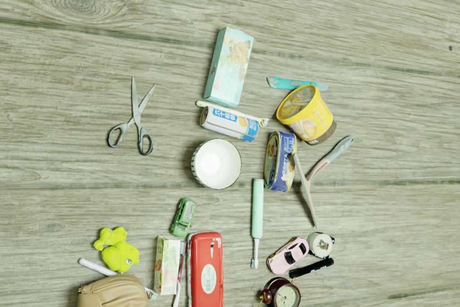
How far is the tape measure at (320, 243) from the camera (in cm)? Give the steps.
Opposite edges: (306, 239), (332, 248)
Physical size ≈ 7.1 cm
Size in the image = sqrt((332 - 306)^2 + (248 - 239)^2) = 28 px
Focal length ≈ 410 px
Depth = focal length * physical size / size in the image = 410 * 7.1 / 28 = 104.0 cm
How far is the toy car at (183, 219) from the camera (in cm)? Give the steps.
Opposite edges: (189, 198), (177, 236)
Physical size ≈ 9.2 cm
Size in the image = sqrt((189 - 177)^2 + (236 - 198)^2) = 40 px
Depth = focal length * physical size / size in the image = 410 * 9.2 / 40 = 94.3 cm
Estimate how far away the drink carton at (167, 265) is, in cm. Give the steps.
Opposite edges: (166, 236), (160, 295)
Physical size ≈ 13.2 cm
Size in the image = sqrt((166 - 160)^2 + (295 - 236)^2) = 59 px
Depth = focal length * physical size / size in the image = 410 * 13.2 / 59 = 91.7 cm
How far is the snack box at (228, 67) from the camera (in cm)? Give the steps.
Opposite edges: (238, 29), (220, 104)
Physical size ≈ 18.1 cm
Size in the image = sqrt((238 - 220)^2 + (104 - 29)^2) = 77 px
Depth = focal length * physical size / size in the image = 410 * 18.1 / 77 = 96.4 cm
